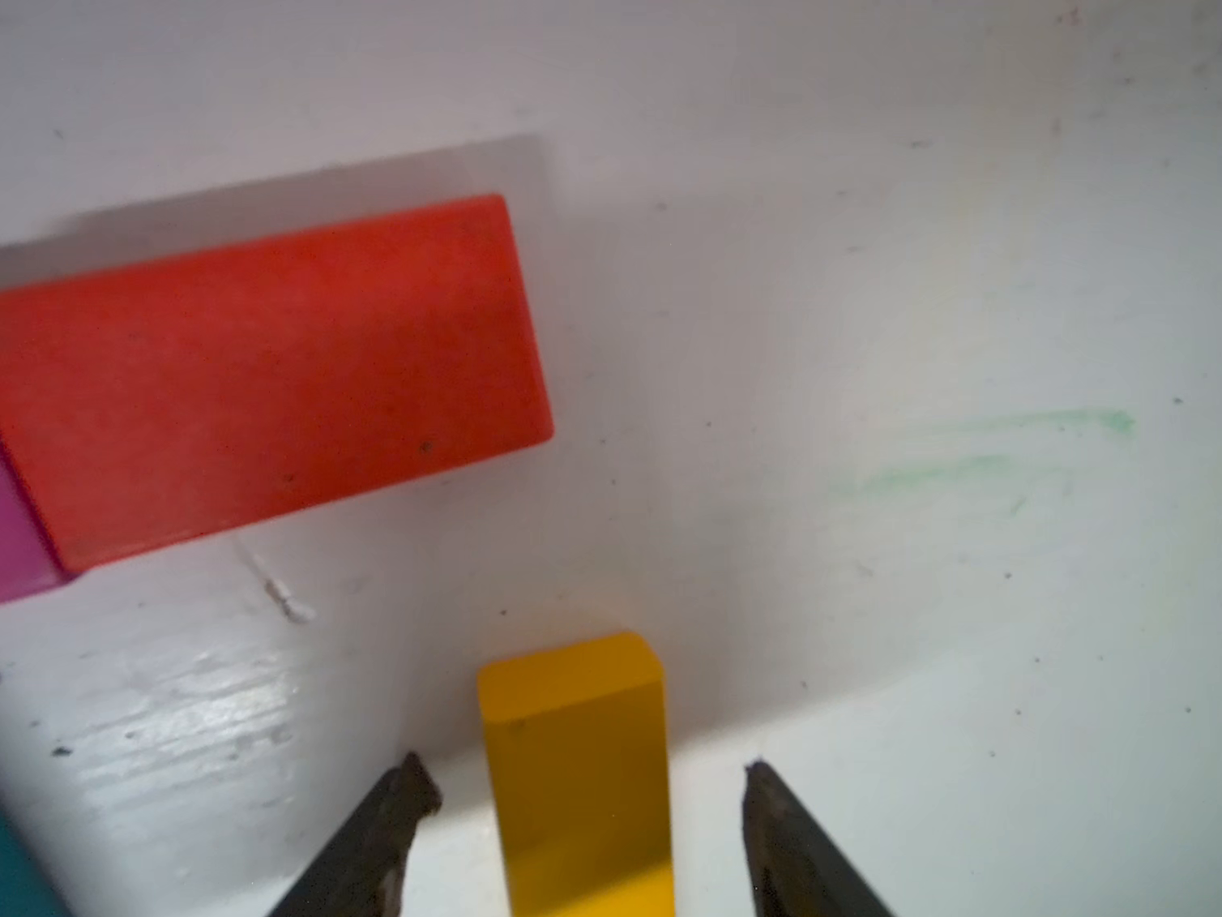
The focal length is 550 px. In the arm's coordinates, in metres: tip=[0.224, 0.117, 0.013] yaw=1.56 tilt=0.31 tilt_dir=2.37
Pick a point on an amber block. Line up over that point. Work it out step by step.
Amber block: pixel (578, 801)
Going straight down, the gripper lands at: (569, 794)
Gap right in the picture ~ -0.002 m
Gap up in the picture ~ 0.009 m
Picture right, in the arm's axes = (cos(yaw), sin(yaw)) = (cos(1.56), sin(1.56)) = (0.011, 1.000)
Picture up, in the arm's axes = (-sin(yaw), cos(yaw)) = (-1.000, 0.011)
Move = gap right * picture right + gap up * picture up = -0.002 * (0.011, 1.000) + 0.009 * (-1.000, 0.011) = (-0.009, -0.002) m
Target = tip + move = (0.224, 0.117) + (-0.009, -0.002) = (0.215, 0.115) m
Length of the move = sqrt((-0.009)**2 + (-0.002)**2) = 0.009 m
Lined up to begin with (within 0.02 m)? 0.009 < 0.02, so yes
